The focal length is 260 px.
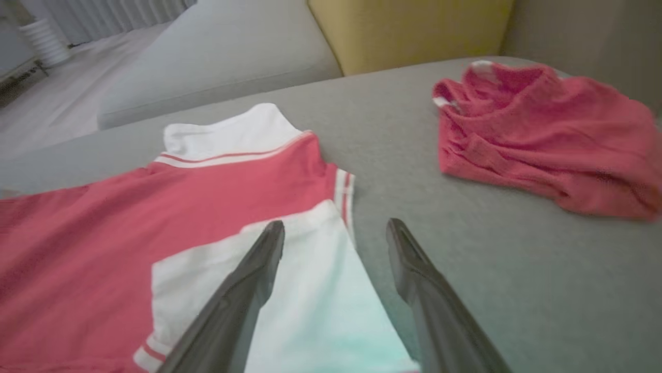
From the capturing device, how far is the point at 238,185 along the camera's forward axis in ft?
0.725

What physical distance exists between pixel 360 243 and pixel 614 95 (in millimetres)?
228

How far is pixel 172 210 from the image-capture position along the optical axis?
0.209 metres

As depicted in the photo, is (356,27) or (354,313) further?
(356,27)

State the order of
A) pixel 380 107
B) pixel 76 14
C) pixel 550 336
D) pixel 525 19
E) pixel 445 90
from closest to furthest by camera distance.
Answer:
1. pixel 550 336
2. pixel 445 90
3. pixel 380 107
4. pixel 525 19
5. pixel 76 14

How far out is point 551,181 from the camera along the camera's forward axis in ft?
0.585

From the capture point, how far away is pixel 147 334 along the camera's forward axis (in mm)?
157

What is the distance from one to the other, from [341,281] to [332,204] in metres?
0.060

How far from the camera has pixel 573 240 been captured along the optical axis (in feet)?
0.556

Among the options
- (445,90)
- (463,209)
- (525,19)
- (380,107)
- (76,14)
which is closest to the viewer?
(463,209)

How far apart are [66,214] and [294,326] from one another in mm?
226

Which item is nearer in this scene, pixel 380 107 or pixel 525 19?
pixel 380 107

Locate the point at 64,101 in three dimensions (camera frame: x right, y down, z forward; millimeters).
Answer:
(-1809, -718, 1640)

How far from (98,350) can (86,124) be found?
1753mm

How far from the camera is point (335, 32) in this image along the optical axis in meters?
0.569

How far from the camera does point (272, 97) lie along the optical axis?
14.08 inches

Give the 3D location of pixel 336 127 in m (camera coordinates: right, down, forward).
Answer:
(0.006, -0.085, 0.274)

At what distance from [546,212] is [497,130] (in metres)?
0.070

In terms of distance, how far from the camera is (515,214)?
185 millimetres

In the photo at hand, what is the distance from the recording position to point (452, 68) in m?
0.371

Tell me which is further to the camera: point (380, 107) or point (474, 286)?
point (380, 107)

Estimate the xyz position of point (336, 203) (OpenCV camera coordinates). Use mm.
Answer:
(4, -3, 200)

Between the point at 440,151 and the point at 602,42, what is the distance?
1.207ft
